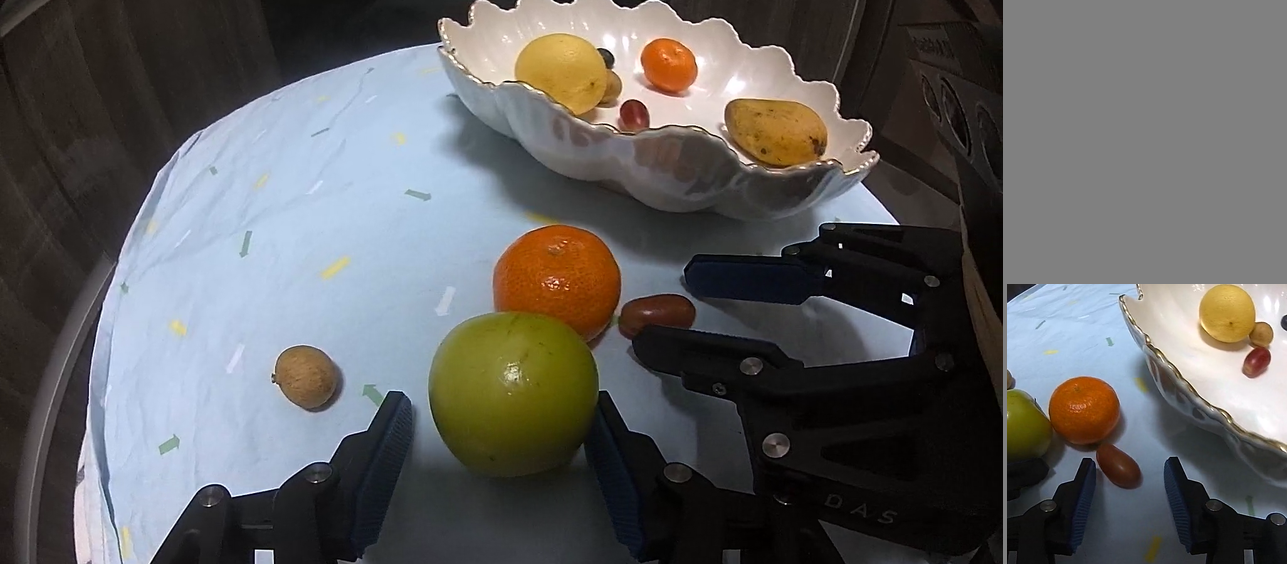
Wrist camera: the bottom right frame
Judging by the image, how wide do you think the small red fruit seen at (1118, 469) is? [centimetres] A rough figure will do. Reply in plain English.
From the image, the width of the small red fruit seen at (1118, 469) is estimated at 2 cm.

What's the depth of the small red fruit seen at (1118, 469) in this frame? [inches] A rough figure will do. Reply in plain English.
The z-distance from the camera to the small red fruit seen at (1118, 469) is 5 in.

